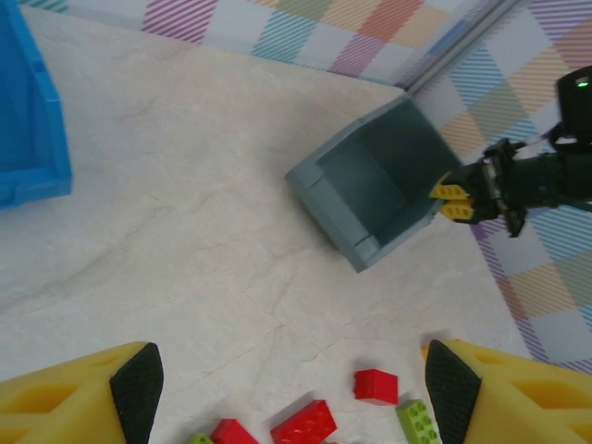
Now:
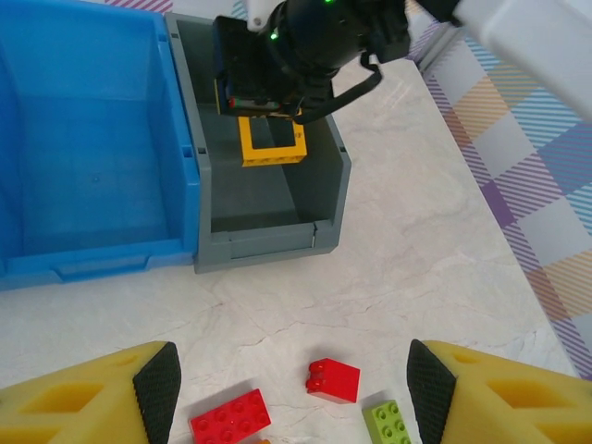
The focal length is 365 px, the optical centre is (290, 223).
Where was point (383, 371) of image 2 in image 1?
[407, 375]
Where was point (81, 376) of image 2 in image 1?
on the gripper
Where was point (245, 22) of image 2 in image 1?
moved
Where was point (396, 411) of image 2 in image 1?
[424, 408]
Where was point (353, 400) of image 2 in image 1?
[396, 403]
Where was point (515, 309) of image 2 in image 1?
[493, 314]
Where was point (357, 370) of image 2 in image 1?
[396, 377]
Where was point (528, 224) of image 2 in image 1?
[497, 240]
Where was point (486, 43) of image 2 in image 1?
moved
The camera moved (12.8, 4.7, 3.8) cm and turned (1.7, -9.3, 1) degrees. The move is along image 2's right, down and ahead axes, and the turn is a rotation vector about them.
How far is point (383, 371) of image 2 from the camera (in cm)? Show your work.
Same point in image 1: (407, 375)
Lens distortion: small
Without the rotation = (407, 375) rotated by (-1.7, 9.3, -1) degrees = (482, 396)
Shift in x = 482 - 383 = 99 px
Pixels from centre = 482 - 290 = 192 px
Depth = (focal length * move right - pixels from centre * move ahead) / shift = (365 * 12.8 - 192 * 3.8) / 99 = (4672 - 729.6) / 99 = 3942.4 / 99 = 39.8 cm
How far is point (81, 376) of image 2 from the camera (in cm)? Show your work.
Same point in image 1: it moves with the camera, so can't triangulate
Estimated depth ≈ 7.0 cm
